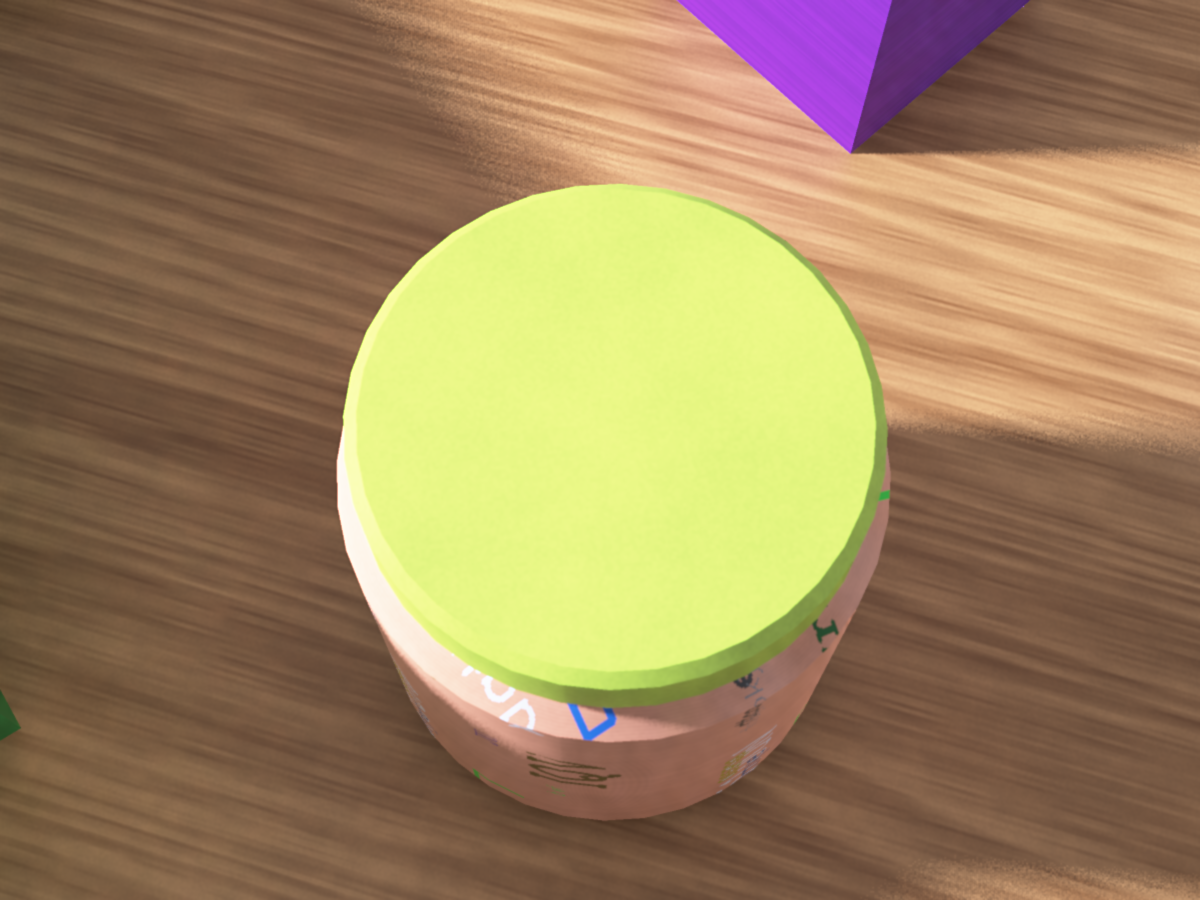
distance the jar seen at (613,493) and pixel (836,482)

roughly 3.1cm

Which sits further from the lens, the jar seen at (613,493) or pixel (305,631)?

pixel (305,631)

How far do you reckon pixel (434,515) is from pixel (903,498)?

roughly 13.2cm

Pixel (615,188) or pixel (903,498), which one's closer?

pixel (615,188)

